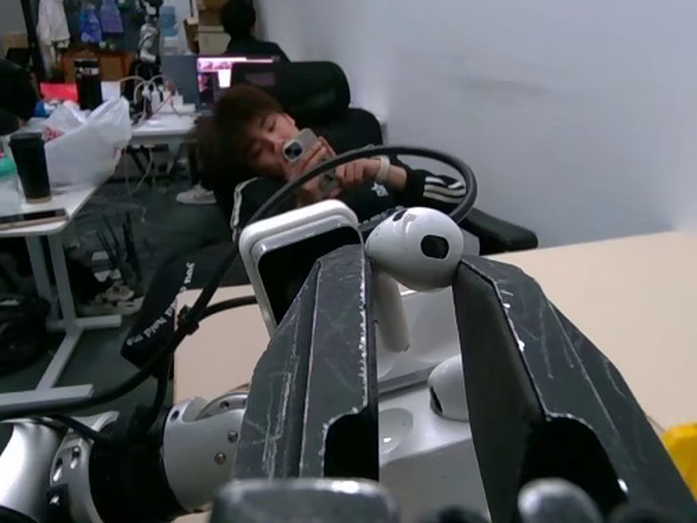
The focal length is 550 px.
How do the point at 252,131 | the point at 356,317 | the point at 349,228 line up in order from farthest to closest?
1. the point at 252,131
2. the point at 349,228
3. the point at 356,317

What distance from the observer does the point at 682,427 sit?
0.324 metres

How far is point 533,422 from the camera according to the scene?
0.199ft

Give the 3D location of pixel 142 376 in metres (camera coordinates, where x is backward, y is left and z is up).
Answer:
(-0.270, 0.099, -0.055)

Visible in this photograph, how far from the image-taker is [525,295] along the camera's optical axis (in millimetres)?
76

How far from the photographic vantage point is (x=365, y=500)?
47 mm

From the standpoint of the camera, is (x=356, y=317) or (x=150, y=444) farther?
(x=150, y=444)

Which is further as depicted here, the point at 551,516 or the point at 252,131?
the point at 252,131

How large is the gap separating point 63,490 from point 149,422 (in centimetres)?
5.0

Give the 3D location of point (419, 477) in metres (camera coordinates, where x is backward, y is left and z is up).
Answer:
(-0.179, -0.023, -0.069)

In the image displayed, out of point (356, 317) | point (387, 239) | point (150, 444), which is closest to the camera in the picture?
point (356, 317)

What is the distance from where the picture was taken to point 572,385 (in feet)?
0.205

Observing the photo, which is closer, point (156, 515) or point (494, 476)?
point (494, 476)

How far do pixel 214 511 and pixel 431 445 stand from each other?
0.143 meters

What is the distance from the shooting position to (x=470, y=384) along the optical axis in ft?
0.279

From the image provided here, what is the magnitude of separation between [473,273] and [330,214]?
0.432 ft

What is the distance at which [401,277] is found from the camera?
10.1cm

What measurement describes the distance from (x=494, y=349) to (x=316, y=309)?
0.024 m

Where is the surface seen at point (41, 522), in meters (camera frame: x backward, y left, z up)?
(-0.271, 0.146, -0.124)

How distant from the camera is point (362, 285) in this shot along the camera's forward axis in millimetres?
78

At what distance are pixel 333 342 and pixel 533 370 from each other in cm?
2.4

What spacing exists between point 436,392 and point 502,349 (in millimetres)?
124

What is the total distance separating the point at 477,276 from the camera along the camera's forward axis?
85 mm
